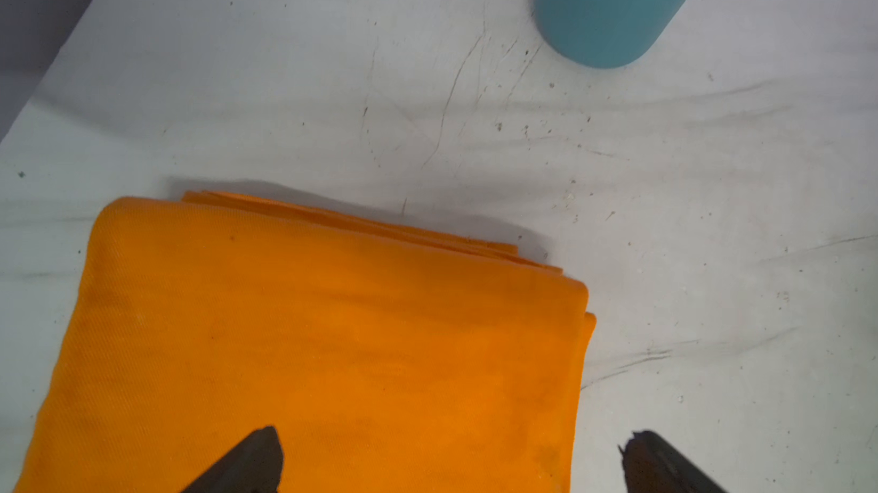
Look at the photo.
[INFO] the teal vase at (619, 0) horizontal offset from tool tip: 9.6 centimetres to the right
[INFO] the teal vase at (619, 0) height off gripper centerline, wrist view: 11.6 centimetres up
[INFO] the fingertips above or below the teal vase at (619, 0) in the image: below
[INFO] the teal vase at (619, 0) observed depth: 21.8 centimetres
